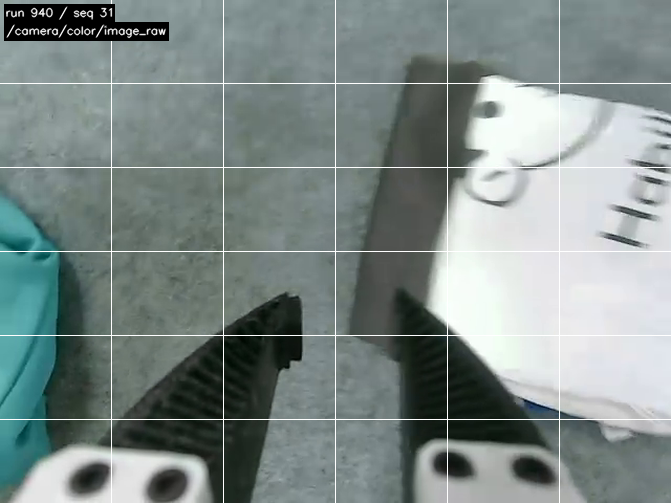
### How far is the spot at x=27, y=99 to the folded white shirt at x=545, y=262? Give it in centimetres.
26.9cm

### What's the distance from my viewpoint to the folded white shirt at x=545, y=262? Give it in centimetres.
22.4cm

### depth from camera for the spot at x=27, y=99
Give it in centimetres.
24.3cm

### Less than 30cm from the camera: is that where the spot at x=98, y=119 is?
yep

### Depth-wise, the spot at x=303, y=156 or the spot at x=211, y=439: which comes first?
the spot at x=211, y=439

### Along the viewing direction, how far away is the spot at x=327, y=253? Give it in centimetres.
25.7cm

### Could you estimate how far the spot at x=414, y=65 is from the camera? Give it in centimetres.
25.2cm

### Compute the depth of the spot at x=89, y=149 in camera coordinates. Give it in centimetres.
24.6cm

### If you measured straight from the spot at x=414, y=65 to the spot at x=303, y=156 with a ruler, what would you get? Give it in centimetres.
7.6cm

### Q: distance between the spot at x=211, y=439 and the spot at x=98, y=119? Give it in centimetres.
21.3cm

